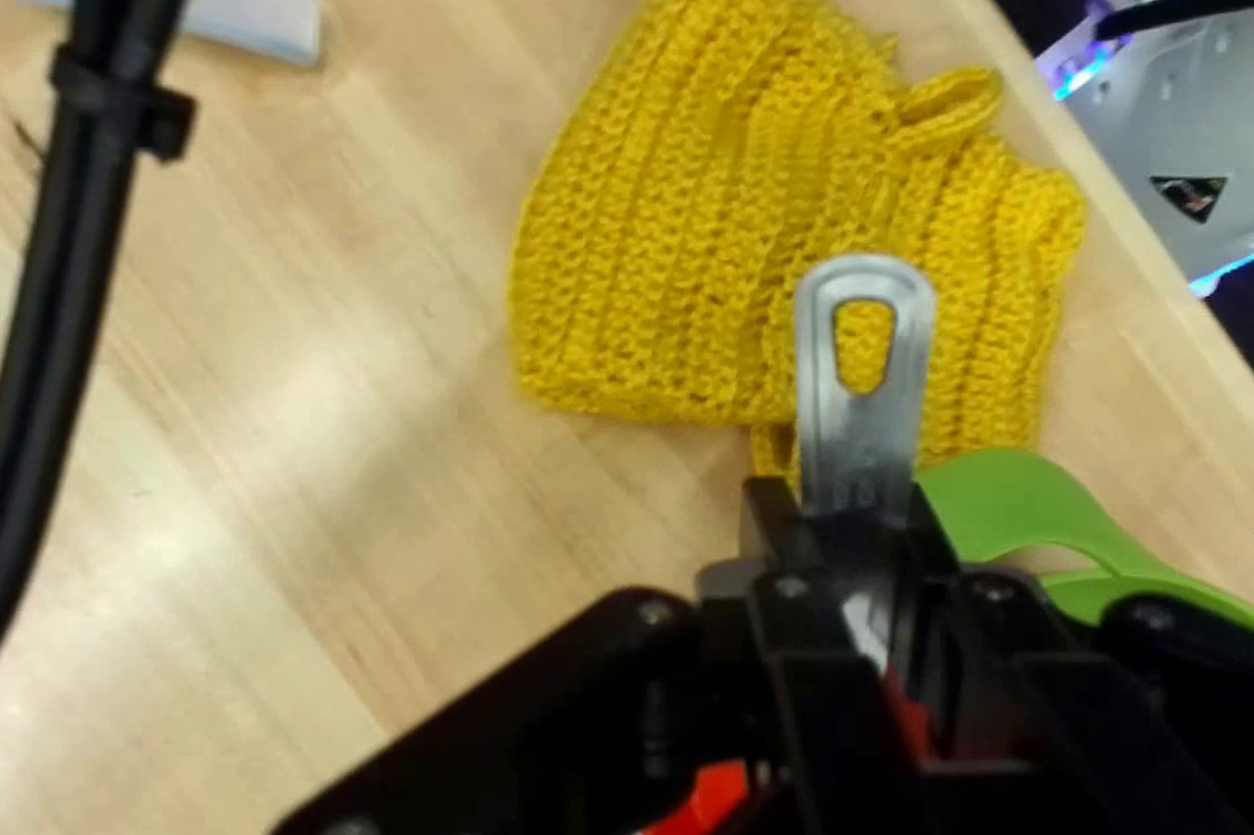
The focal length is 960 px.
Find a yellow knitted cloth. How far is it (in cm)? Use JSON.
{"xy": [751, 158], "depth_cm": 31.6}
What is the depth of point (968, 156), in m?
0.359
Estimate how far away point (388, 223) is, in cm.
32.4
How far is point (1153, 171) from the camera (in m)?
0.508
